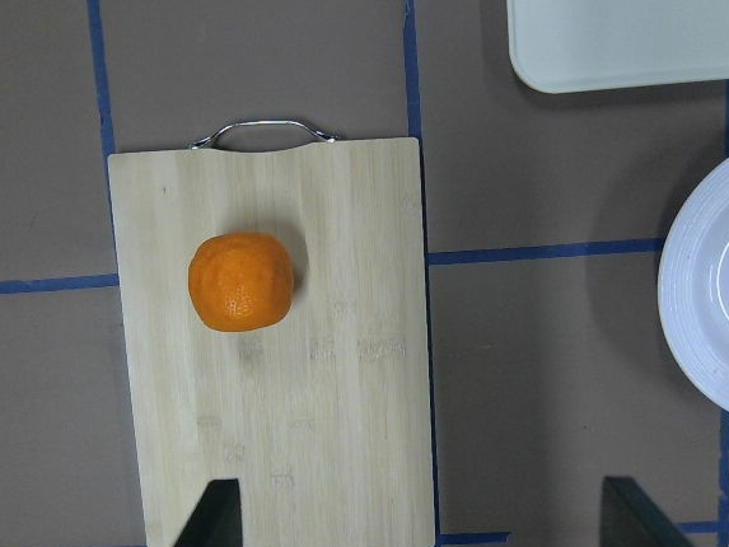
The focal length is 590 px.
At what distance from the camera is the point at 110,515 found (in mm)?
503

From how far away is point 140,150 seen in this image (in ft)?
1.531

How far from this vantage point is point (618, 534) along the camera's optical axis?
134 mm

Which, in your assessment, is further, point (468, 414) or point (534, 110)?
point (468, 414)

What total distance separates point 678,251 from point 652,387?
117 millimetres

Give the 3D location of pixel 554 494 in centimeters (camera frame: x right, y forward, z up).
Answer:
(15.8, 48.6, -18.4)

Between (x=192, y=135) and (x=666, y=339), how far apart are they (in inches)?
16.05

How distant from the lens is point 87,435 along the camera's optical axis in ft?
1.624

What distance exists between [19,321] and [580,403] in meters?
0.464

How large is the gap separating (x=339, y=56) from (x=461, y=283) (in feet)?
0.652

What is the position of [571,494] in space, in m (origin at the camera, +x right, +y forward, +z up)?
(0.172, 0.486, -0.183)

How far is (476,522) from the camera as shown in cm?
49.1

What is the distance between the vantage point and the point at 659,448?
47.9 cm

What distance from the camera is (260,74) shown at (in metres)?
0.457

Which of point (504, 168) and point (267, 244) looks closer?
point (267, 244)

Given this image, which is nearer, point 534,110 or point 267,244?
point 267,244

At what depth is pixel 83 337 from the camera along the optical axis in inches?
19.12
